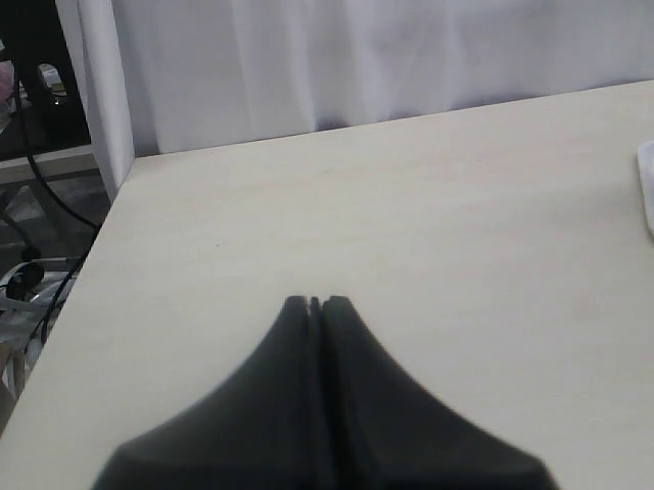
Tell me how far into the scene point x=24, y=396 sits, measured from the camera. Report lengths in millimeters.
370 mm
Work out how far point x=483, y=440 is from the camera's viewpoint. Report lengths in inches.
2.4 in
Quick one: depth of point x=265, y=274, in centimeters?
44.5 cm
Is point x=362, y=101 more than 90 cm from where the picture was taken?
no
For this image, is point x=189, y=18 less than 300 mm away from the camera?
no
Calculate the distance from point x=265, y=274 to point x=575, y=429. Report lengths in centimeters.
26.2 cm
